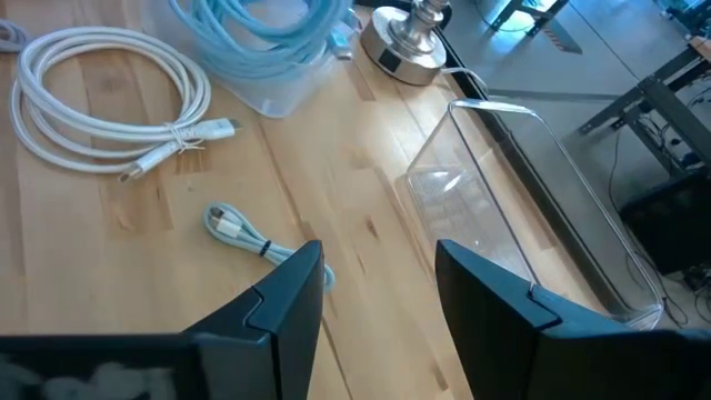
Is the point at column 604, row 175 farther from the camera than the point at column 692, row 261?
Yes.
Can you tell how far the point at column 638, row 136 is from the camera? Measure in feet. Just the number.
8.8
The point at column 507, row 146 — depth? Measure in feet. Just the number.
1.7
The point at column 651, row 225 is how far from the camera? Measure in feet. Just the number.
7.5
Tell me how far into the scene the point at column 561, row 75 sits, measured from the camera. Measure in feet. Just the number.
10.6
